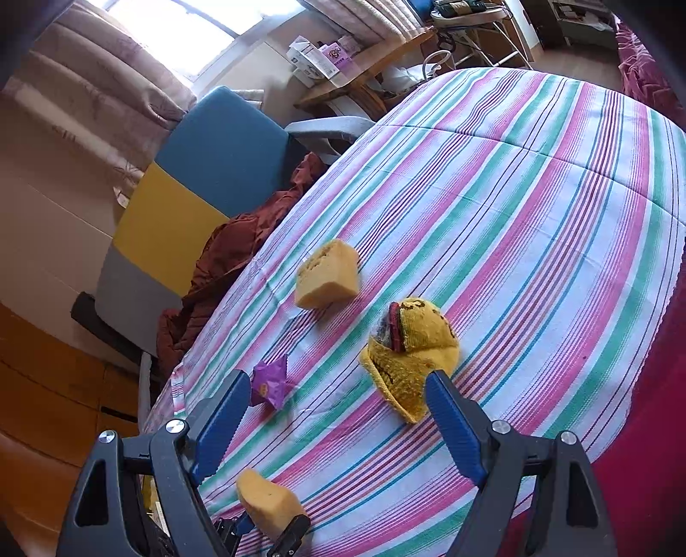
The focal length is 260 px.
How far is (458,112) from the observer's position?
0.845 ft

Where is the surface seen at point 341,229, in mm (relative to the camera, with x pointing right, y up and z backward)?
(5, 83, -307)

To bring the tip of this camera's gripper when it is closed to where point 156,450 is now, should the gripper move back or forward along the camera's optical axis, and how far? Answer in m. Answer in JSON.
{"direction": "back", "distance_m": 0.075}

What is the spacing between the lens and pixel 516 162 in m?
0.181

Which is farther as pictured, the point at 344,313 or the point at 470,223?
the point at 344,313

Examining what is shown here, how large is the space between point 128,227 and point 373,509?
3.674ft

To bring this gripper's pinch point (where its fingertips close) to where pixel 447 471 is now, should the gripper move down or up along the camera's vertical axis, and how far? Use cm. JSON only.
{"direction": "down", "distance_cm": 7.3}

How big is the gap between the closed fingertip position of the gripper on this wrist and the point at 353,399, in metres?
0.086

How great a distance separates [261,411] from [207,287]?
0.366 metres

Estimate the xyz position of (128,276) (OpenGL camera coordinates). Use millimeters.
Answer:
(-894, 98, -869)

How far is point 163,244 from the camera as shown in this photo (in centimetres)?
83.6

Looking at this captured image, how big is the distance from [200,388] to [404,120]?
0.542 metres

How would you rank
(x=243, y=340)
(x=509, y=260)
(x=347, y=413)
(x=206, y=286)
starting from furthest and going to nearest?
(x=206, y=286)
(x=243, y=340)
(x=347, y=413)
(x=509, y=260)

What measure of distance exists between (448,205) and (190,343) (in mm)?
602

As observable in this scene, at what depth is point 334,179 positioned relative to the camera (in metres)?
0.374

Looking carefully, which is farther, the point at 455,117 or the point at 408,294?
the point at 455,117

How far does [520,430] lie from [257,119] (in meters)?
0.943

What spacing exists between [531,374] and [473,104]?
0.333 metres

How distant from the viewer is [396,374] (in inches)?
6.27

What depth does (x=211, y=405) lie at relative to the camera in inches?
3.19

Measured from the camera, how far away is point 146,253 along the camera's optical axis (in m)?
0.838

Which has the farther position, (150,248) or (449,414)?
(150,248)

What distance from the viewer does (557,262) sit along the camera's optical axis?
0.135 meters

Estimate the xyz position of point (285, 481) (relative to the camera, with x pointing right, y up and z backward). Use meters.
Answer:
(-0.049, -0.173, -0.204)

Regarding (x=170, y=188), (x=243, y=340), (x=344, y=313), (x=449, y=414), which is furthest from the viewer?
(x=170, y=188)

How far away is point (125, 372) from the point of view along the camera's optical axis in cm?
106.1

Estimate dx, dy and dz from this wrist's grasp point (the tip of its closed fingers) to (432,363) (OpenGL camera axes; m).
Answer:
(0.057, -0.003, -0.023)
